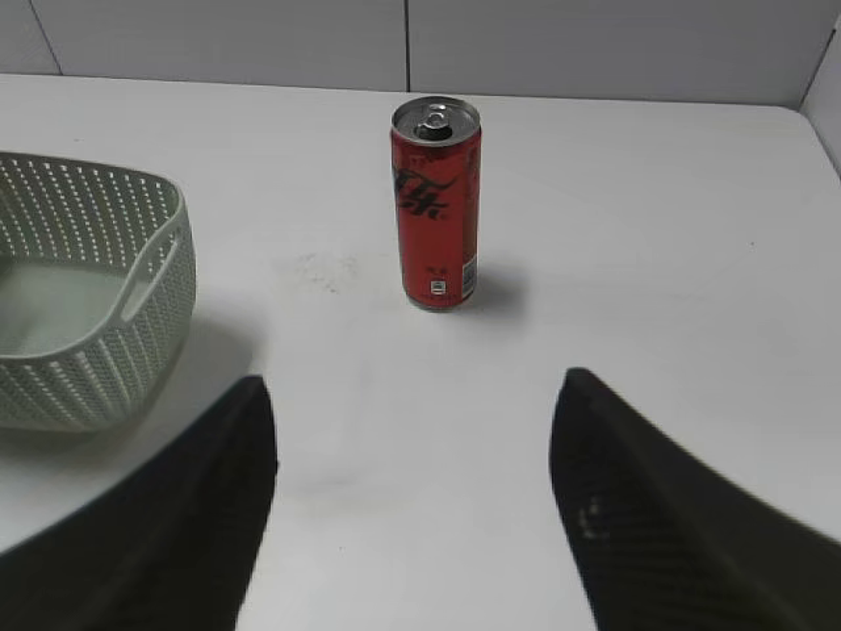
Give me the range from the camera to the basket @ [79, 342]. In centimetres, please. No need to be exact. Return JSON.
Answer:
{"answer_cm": 30}
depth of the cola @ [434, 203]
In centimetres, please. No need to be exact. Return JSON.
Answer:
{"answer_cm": 39}
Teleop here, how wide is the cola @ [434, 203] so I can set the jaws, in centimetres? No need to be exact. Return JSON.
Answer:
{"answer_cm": 5}
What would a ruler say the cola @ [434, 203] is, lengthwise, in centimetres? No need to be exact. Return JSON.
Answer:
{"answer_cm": 15}
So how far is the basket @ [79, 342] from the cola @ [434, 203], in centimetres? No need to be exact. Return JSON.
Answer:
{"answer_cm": 20}
